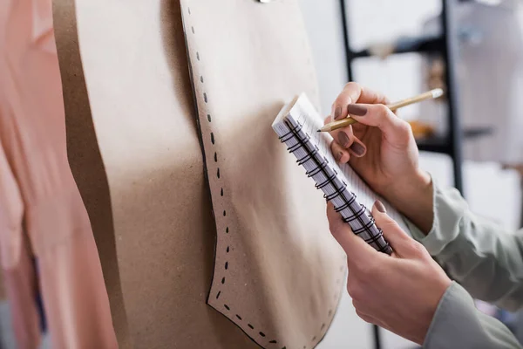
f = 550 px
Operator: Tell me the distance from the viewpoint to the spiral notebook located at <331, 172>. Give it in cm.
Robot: 56.4 centimetres.
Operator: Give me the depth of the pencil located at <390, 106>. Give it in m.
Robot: 0.666 metres.
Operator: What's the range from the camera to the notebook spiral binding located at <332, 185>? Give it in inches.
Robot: 22.4 inches.
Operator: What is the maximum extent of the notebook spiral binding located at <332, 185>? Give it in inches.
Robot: 6.8 inches.
